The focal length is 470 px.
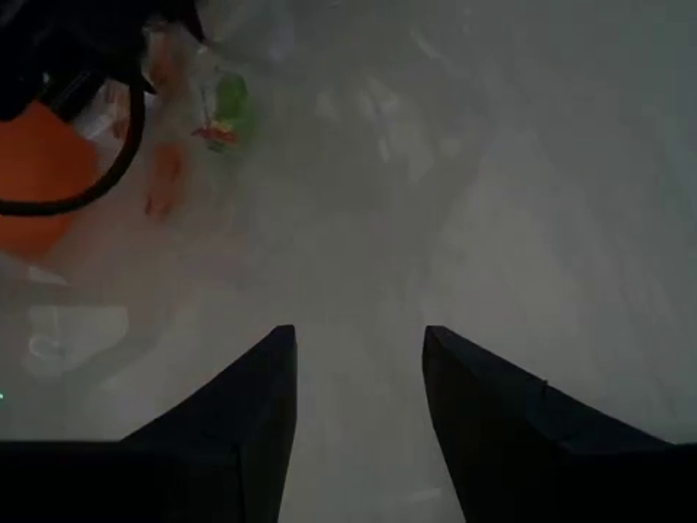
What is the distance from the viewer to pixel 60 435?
0.813 feet

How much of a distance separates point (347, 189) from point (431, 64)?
0.06m

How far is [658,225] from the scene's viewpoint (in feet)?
0.43

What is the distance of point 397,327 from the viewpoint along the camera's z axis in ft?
0.53

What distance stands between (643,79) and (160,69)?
31.8 centimetres

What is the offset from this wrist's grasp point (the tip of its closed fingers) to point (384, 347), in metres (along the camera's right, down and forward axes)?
(0.008, 0.010, 0.053)

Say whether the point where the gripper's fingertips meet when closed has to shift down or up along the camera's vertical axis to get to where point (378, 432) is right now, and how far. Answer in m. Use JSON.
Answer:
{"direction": "down", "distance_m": 0.036}

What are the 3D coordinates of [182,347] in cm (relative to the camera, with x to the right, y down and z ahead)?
(-7.9, 4.1, 21.9)

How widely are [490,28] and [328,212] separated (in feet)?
0.32

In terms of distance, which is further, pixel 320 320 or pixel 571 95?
pixel 320 320

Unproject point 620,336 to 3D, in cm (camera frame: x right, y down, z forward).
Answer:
(7.0, 1.9, 12.6)

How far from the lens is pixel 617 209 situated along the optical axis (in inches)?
5.44

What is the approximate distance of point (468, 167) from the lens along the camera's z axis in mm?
170

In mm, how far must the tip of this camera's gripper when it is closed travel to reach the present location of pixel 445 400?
24

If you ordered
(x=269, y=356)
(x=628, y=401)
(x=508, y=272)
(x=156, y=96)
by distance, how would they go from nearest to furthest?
1. (x=269, y=356)
2. (x=628, y=401)
3. (x=508, y=272)
4. (x=156, y=96)

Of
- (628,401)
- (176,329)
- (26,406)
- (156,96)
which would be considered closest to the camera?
(628,401)

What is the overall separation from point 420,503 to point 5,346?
1.059 feet

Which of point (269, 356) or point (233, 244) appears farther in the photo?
point (233, 244)

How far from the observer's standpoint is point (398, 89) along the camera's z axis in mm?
203

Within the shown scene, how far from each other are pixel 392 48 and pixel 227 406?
0.19m

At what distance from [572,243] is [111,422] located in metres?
0.22

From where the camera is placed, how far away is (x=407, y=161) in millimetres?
186

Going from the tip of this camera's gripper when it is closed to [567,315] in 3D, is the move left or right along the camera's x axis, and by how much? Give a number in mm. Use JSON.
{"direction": "right", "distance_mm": 57}

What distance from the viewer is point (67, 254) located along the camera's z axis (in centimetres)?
32.0

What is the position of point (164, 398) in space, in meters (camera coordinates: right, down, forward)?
(-0.085, 0.064, 0.213)

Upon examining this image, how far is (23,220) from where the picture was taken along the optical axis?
0.32 meters

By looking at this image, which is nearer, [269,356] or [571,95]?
[269,356]
